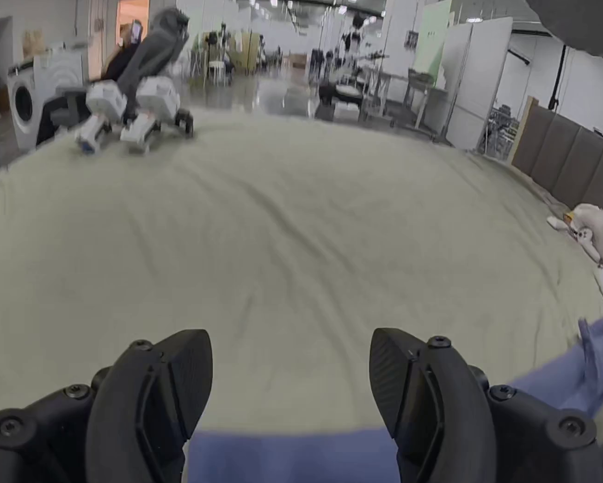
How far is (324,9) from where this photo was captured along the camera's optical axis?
4812mm

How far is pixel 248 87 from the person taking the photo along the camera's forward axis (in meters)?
4.476

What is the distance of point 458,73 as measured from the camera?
2650 mm

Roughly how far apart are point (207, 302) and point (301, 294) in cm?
11.0

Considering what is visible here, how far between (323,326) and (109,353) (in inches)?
9.08

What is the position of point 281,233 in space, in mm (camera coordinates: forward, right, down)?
(396, -30, -12)

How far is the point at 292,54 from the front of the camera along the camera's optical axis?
5.484m

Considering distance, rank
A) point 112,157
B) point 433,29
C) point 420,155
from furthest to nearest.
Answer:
point 433,29 → point 420,155 → point 112,157

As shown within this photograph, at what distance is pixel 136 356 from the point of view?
7.4cm

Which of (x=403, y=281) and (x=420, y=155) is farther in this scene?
(x=420, y=155)

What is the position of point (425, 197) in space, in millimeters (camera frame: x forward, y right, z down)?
(573, 295, -98)

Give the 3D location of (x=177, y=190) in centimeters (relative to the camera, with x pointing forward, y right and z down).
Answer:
(44.7, -23.2, -9.2)

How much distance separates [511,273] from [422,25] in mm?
4862

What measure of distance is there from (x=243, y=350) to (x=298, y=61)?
7.053 metres

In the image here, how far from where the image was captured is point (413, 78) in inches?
119.92

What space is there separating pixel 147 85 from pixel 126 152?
0.191 meters

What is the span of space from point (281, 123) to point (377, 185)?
0.488 m

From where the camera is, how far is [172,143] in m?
0.625

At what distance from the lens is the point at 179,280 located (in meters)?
0.297

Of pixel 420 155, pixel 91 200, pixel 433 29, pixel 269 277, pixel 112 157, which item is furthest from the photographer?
pixel 433 29

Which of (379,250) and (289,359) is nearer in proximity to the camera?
(289,359)

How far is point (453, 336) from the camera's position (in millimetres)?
282

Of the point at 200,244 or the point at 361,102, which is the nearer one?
the point at 200,244
